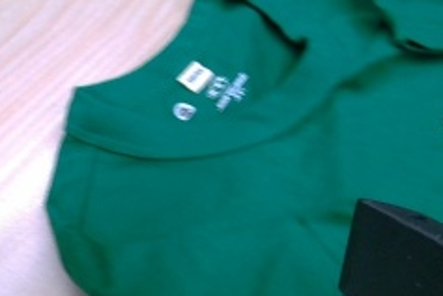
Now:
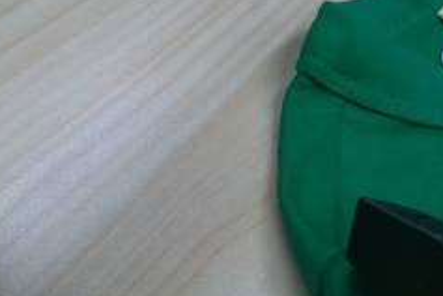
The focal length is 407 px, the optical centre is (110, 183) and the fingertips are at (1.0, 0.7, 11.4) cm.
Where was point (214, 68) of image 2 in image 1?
[20, 136]
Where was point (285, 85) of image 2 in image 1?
[61, 141]
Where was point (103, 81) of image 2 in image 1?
out of view
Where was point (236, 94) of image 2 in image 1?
[32, 152]
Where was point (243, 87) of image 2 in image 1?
[38, 146]
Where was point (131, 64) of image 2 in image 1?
out of view
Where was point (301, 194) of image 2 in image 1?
[60, 213]
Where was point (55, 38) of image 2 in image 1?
out of view
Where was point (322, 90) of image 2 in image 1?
[80, 143]
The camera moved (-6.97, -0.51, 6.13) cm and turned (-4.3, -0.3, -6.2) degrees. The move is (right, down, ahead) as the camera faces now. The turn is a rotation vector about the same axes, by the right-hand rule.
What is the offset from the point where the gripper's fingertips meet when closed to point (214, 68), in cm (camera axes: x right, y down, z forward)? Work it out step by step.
Same point in image 1: (20, 136)
Lens distortion: small
Without the rotation = (20, 136) rotated by (4.3, 0.3, 6.2) degrees = (28, 95)
Parallax in x = 28 - 214 = -186 px
Pixels from centre = 28 - 110 = -82 px
Depth = (focal length * move right - pixels from centre * move ahead) / parallax = (407 * (-6.97) - (-82) * 6.13) / (-186) = (-2836.79 - (-502.66)) / (-186) = -2334.13 / (-186) = 12.5 cm
Right of the camera = (x - centre x) * depth / focal length = (214 - 110) * 12.5 / 407 = 3.2 cm
Down from the camera = (y - centre y) * depth / focal length = (68 - 183) * 12.5 / 407 = -3.5 cm
From the fingertips = (right, down, depth) - fingertips = (3.2, -3.5, 12.5) - (1.0, 0.7, 11.4) = (2.2, -4.2, 1.1) cm
Between the fingers? no
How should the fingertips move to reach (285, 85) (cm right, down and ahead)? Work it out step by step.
Same point in image 1: (61, 141)
Lens distortion: small
Without the rotation = (61, 141) rotated by (4.3, 0.3, 6.2) degrees = (69, 105)
Parallax in x = 69 - 285 = -216 px
Pixels from centre = 69 - 110 = -41 px
Depth = (focal length * move right - pixels from centre * move ahead) / parallax = (407 * (-6.97) - (-41) * 6.13) / (-216) = (-2836.79 - (-251.33)) / (-216) = -2585.46 / (-216) = 12.0 cm
Right of the camera = (x - centre x) * depth / focal length = (285 - 110) * 12.0 / 407 = 5.2 cm
Down from the camera = (y - centre y) * depth / focal length = (85 - 183) * 12.0 / 407 = -2.9 cm
From the fingertips = (right, down, depth) - fingertips = (5.2, -2.9, 12.0) - (1.0, 0.7, 11.4) = (4.2, -3.6, 0.6) cm
Between the fingers? no
